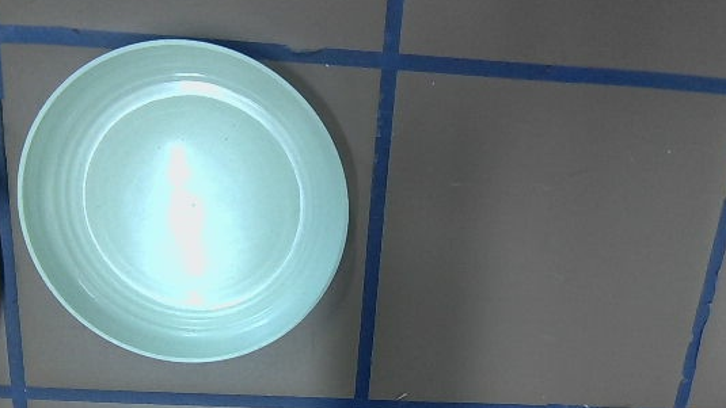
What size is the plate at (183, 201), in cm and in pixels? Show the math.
True size ≈ 19.7 cm
Edges: (33, 126), (333, 276)
Apparent size = sqrt((333 - 33)^2 + (276 - 126)^2) = 335 px
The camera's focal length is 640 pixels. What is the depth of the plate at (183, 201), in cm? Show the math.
Distance from the camera = focal length * true size / apparent size = 640 * 19.7 / 335 = 37.6 cm
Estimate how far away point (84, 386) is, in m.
0.442
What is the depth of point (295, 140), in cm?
39.0
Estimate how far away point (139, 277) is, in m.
0.413
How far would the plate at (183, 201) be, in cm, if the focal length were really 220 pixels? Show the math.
Distance from the camera = focal length * true size / apparent size = 220 * 19.7 / 335 = 12.9 cm
